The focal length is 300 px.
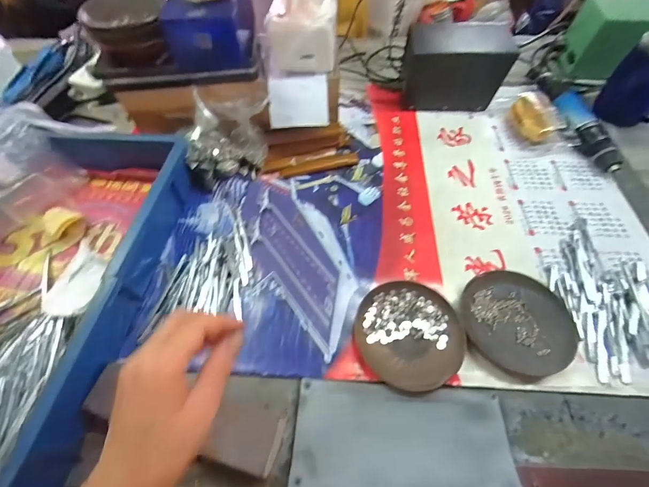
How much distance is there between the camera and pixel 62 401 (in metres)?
0.256

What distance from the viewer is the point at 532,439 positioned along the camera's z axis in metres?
0.290

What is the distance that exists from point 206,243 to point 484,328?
354 millimetres

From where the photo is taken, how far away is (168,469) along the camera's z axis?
0.600ft

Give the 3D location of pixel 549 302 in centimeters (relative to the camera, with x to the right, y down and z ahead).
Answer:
(25.8, 6.8, 34.8)

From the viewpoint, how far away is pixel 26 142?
41.6 centimetres

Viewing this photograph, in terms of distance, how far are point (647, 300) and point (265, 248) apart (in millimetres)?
458

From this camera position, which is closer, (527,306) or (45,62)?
(527,306)

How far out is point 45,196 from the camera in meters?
0.439

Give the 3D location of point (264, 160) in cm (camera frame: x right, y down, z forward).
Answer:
(-9.4, -13.1, 47.9)

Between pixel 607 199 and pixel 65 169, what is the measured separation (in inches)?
32.05

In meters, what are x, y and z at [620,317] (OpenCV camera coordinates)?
(0.327, 0.082, 0.334)

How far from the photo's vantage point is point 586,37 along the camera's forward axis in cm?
56.4

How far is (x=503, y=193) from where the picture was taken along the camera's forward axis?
0.450 m

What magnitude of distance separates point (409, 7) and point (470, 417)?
765 millimetres

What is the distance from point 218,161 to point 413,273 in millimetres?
329

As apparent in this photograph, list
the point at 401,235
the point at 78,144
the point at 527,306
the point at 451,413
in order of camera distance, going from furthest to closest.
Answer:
1. the point at 78,144
2. the point at 401,235
3. the point at 527,306
4. the point at 451,413

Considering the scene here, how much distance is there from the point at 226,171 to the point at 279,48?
0.188 meters

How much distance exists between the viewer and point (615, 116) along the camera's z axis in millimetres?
543

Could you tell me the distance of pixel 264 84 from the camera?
44.4 centimetres

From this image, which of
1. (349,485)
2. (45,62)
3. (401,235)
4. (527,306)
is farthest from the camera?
(45,62)

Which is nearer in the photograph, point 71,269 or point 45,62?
point 71,269
